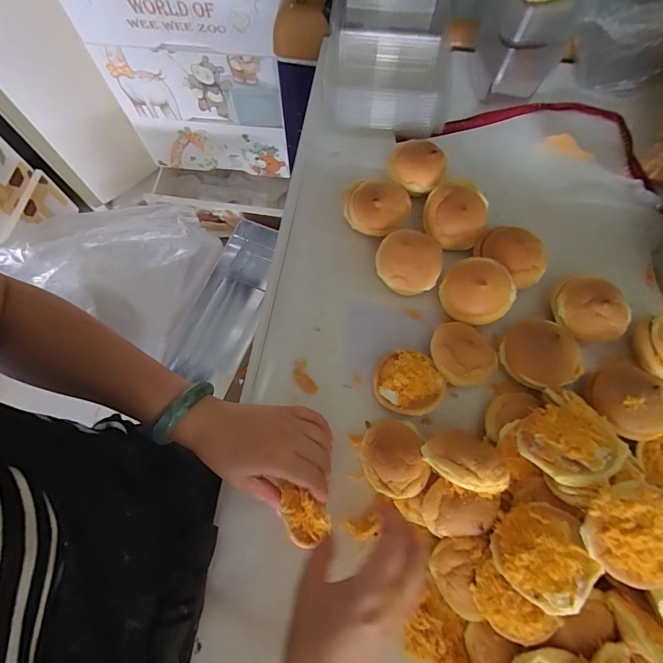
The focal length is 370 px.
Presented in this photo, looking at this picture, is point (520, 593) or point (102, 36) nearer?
point (520, 593)

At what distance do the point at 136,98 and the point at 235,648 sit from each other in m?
1.397

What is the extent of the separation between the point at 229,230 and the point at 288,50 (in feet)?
2.890

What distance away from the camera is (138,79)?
3.556ft

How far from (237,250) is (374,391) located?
1.323m

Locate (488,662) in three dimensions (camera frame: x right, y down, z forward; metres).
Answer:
(0.146, 0.309, 0.343)

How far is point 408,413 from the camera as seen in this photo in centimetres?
41.5

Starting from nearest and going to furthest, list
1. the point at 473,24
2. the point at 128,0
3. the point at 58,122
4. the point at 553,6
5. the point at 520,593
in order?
the point at 520,593, the point at 553,6, the point at 473,24, the point at 128,0, the point at 58,122

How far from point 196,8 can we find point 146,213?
20.20 inches

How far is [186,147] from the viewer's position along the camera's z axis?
133.9 centimetres

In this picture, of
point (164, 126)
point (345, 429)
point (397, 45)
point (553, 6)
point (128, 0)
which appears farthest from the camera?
point (164, 126)

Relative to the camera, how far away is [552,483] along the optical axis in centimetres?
34.6

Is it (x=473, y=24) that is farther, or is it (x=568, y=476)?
(x=473, y=24)

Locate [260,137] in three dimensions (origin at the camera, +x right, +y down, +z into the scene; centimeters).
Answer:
(-24.3, -66.8, 126.2)

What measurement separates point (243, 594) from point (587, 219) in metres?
0.652

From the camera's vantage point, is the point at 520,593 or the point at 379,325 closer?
the point at 520,593

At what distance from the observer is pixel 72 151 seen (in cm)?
151.1

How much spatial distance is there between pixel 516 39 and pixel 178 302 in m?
1.130

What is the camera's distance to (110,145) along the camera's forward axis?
1496 mm

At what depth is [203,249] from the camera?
1.292 m

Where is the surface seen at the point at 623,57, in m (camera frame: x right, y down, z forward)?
(0.429, -0.402, 0.540)

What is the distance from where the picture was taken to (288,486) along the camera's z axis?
37.5 cm

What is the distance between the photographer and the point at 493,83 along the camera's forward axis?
569mm
